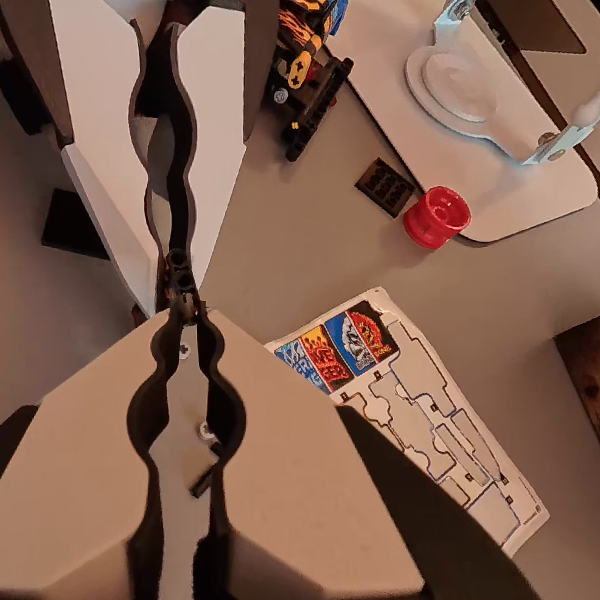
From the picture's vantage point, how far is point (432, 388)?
27.6 centimetres

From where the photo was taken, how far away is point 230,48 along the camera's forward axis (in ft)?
0.568

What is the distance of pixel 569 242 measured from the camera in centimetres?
39.8

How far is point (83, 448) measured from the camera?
75mm

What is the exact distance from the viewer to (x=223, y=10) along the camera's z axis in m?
0.170

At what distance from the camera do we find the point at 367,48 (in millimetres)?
396

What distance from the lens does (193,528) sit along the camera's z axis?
0.183m

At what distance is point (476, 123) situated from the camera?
1.316 feet

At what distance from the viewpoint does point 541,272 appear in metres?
0.367
